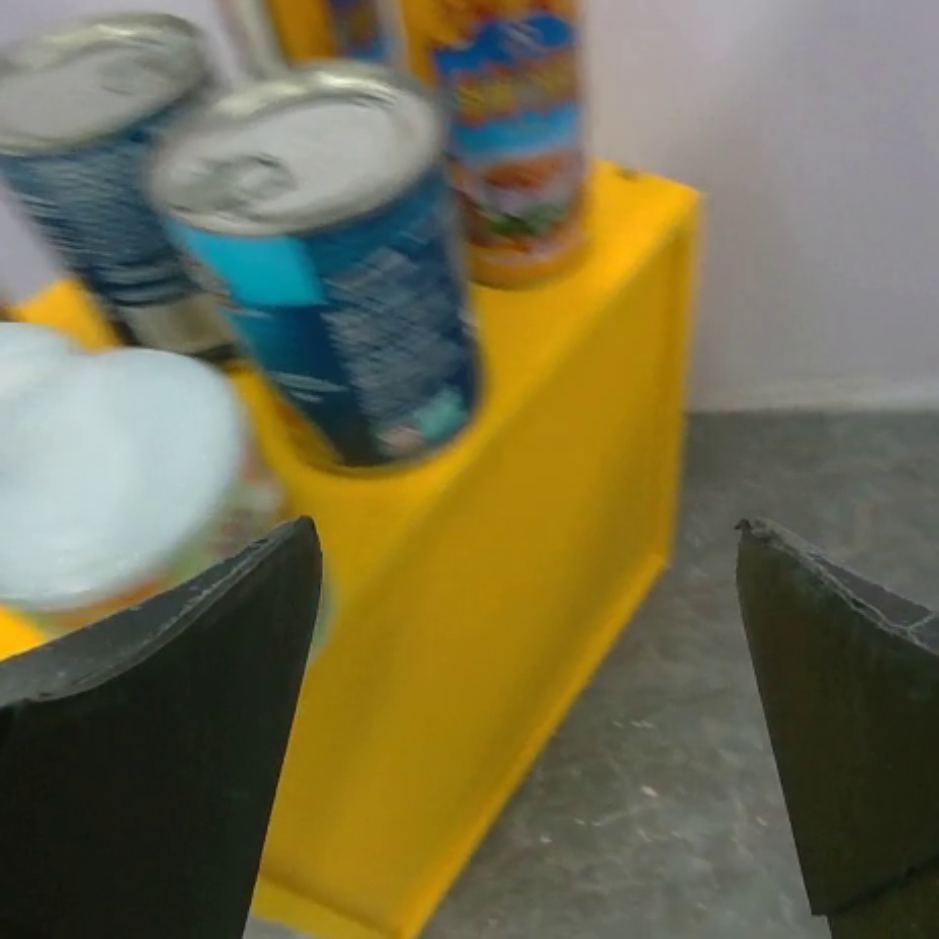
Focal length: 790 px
Sweeping the pale lid near (86, 491) farther from the blue-labelled can near (303, 189): fingers go on which side of the pale lid near (86, 491), right or left, in the camera view?
=> right
Working rightmost-first in the camera view, which should be grasped before the other, the pale lid near (86, 491) or the blue-labelled can near (303, 189)?
=> the blue-labelled can
